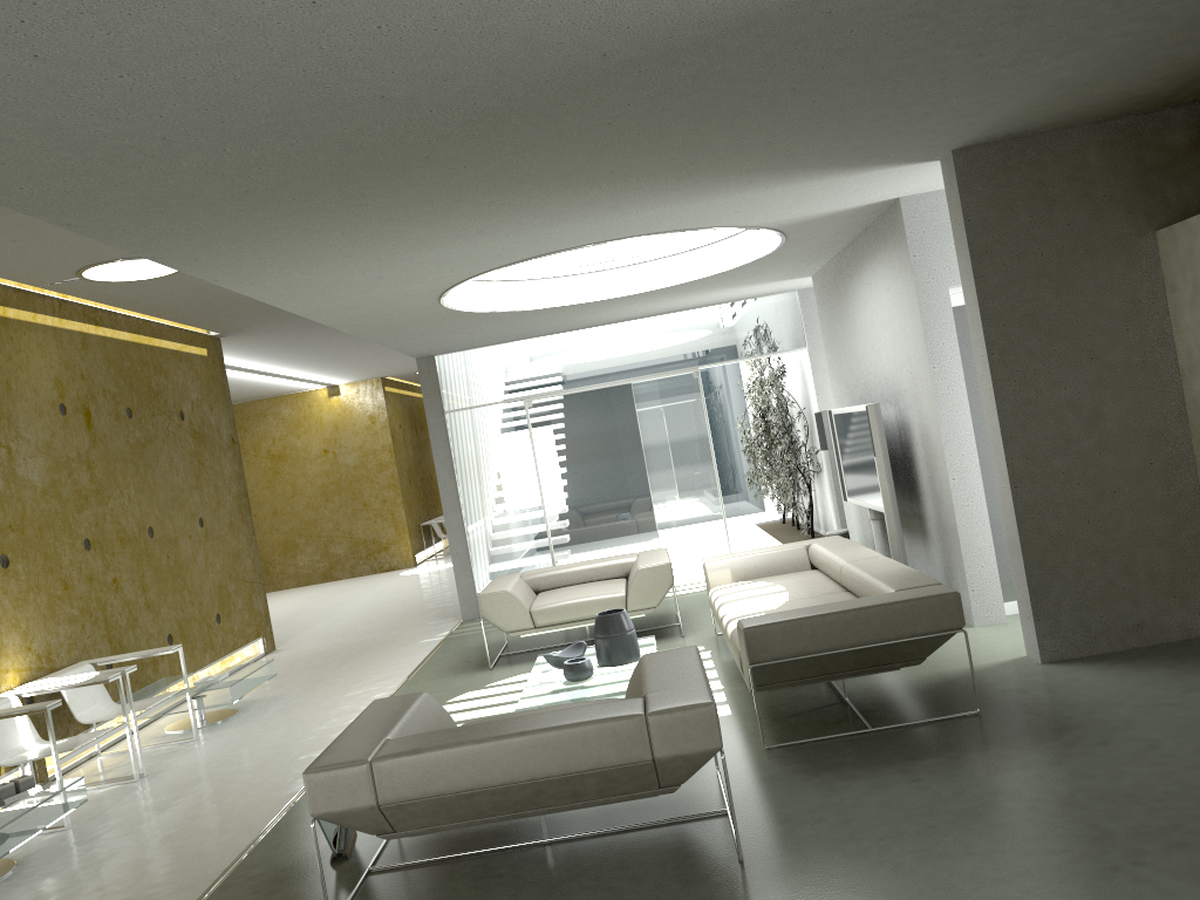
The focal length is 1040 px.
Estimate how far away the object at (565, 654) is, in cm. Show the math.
Edge pixels: (546, 660), (586, 644)
Real span ≈ 26.8 cm
Span in pixels = √((586 − 546)² + (660 − 644)²) = 43 px
Depth = focal length × real span / span in pixels = 1040 × 26.8 / 43 = 648.2 cm
